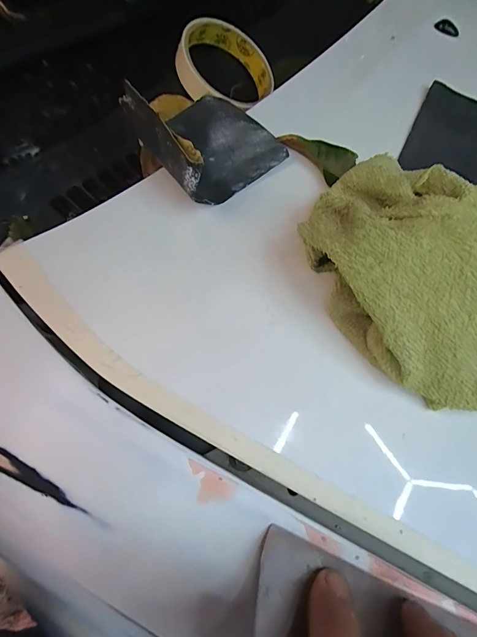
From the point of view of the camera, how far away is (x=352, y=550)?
6.26 inches

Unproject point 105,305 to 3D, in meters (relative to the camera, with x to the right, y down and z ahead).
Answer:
(-0.069, -0.006, 0.187)

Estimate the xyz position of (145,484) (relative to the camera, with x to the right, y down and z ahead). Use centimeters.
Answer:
(-4.3, 7.6, 16.5)

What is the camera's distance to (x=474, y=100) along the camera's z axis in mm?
297

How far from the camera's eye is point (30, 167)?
0.238 meters

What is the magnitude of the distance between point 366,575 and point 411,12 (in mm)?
491

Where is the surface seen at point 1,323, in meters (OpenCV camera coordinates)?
(-0.117, 0.002, 0.179)

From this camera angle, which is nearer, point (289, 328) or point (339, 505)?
point (339, 505)

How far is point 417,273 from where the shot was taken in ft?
0.516

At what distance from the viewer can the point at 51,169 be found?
0.241m

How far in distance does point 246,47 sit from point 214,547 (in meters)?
0.382

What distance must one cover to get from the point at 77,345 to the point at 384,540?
0.167 m

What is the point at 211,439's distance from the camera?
0.169m

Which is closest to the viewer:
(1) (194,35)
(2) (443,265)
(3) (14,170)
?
(2) (443,265)

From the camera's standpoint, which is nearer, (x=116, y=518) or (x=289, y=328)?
(x=116, y=518)

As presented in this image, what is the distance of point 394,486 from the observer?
167mm

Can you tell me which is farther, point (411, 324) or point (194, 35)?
point (194, 35)

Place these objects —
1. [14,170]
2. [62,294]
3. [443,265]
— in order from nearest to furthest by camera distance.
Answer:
[443,265] < [62,294] < [14,170]

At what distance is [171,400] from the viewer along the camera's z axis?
6.80 inches

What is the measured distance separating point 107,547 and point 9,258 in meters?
0.152

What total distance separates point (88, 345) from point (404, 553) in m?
0.173

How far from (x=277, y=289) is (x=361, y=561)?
0.134 meters

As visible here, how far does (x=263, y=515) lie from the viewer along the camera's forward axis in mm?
161
